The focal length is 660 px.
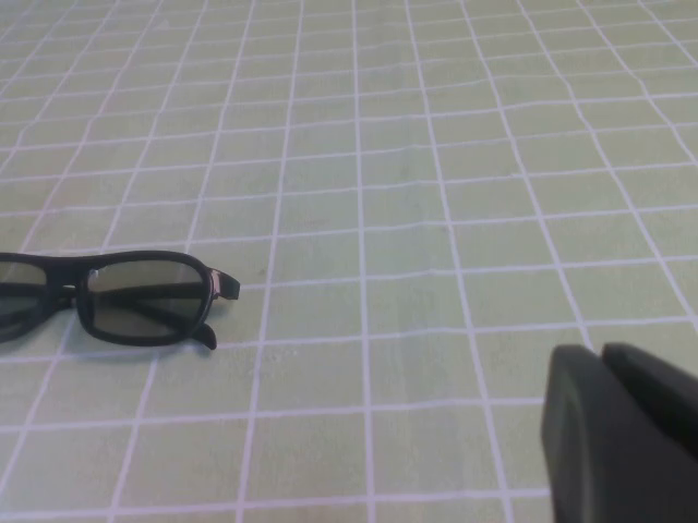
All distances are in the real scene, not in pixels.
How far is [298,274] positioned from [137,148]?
0.587 feet

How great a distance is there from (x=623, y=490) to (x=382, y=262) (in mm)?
281

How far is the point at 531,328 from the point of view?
1.012 ft

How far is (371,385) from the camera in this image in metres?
0.29

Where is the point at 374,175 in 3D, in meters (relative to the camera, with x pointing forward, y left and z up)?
(0.408, -0.017, 0.062)

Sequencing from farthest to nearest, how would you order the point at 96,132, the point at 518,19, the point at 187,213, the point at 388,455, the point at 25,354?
the point at 518,19, the point at 96,132, the point at 187,213, the point at 25,354, the point at 388,455

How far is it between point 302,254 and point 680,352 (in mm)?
189

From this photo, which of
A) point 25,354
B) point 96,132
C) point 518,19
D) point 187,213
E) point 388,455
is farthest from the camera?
point 518,19

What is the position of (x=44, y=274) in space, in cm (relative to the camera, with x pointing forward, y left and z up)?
(34.9, 15.8, 0.1)

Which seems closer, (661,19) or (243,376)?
(243,376)

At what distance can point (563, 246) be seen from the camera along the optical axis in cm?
34.7

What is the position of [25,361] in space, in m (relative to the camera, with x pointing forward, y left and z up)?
(0.323, 0.155, -0.042)

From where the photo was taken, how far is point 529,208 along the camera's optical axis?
37.1 cm

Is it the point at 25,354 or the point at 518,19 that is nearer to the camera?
the point at 25,354

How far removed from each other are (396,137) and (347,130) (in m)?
0.04

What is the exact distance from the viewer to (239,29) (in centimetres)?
58.7

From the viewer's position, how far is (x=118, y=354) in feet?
1.05

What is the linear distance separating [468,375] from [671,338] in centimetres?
9.2

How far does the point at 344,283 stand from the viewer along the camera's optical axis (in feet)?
1.12

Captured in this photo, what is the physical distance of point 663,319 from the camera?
12.02 inches

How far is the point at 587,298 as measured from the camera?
0.32 meters

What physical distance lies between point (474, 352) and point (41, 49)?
0.50 meters

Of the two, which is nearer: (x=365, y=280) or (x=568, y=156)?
(x=365, y=280)
